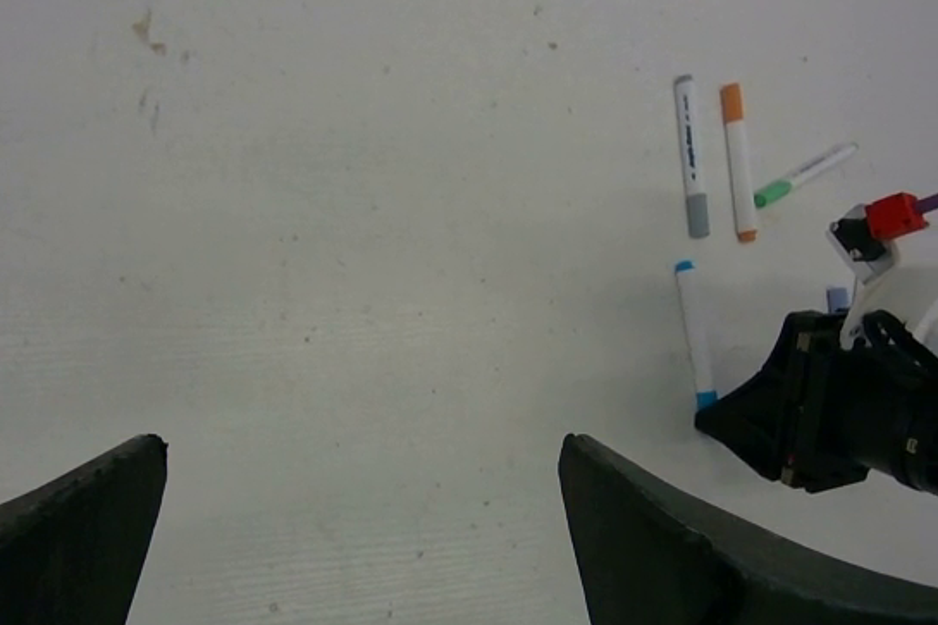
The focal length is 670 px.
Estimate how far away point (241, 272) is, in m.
0.37
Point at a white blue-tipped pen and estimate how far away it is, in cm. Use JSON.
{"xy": [684, 271], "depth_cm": 47.9}
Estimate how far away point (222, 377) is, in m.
0.36
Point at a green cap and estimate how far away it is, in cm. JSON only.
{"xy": [777, 190], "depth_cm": 51.4}
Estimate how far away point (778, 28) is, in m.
0.55
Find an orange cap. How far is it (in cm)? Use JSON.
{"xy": [730, 95], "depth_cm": 51.0}
